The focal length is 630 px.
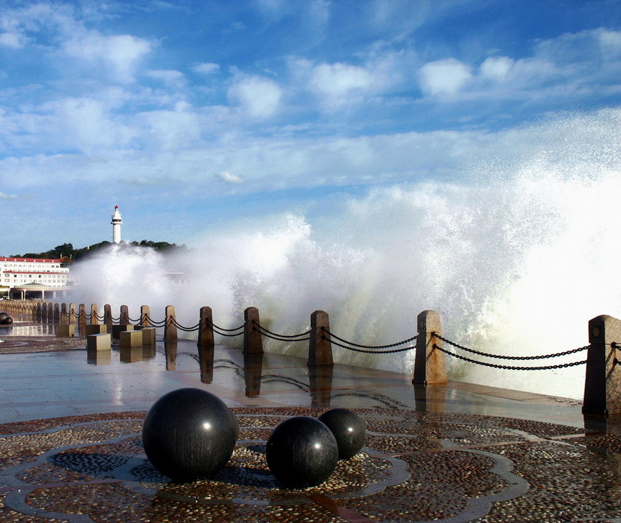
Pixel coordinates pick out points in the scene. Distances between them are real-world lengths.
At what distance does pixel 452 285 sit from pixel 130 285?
118ft

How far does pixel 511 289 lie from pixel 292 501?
39.8 feet

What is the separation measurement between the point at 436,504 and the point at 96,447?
353 cm

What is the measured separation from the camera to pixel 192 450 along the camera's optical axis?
15.8 ft

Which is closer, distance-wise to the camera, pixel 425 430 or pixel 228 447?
pixel 228 447

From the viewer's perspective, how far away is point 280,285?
22750mm

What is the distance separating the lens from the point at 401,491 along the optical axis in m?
4.82

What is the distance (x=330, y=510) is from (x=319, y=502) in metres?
0.19

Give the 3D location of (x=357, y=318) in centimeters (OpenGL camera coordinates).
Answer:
(141, -169, -1869)

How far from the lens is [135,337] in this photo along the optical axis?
19.3 m

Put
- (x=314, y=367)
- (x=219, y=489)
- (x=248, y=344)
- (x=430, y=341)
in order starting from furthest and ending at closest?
(x=248, y=344), (x=314, y=367), (x=430, y=341), (x=219, y=489)

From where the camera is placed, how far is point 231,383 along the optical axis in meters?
11.7

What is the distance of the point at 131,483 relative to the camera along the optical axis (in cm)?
502

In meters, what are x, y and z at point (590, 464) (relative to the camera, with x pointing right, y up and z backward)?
(2.59, -1.87, -5.78)

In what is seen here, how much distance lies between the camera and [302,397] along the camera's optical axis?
10.1 m

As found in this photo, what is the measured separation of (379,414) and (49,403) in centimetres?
497

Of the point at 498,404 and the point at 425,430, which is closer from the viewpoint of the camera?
the point at 425,430

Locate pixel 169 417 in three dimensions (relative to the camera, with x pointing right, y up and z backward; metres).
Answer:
(-1.10, -1.21, -4.88)

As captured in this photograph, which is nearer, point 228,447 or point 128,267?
point 228,447

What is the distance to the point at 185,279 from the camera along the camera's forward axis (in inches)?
1492

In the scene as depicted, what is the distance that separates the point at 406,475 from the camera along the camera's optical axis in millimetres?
5250

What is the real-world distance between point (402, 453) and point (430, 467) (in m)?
0.51

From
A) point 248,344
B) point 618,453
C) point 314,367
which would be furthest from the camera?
point 248,344
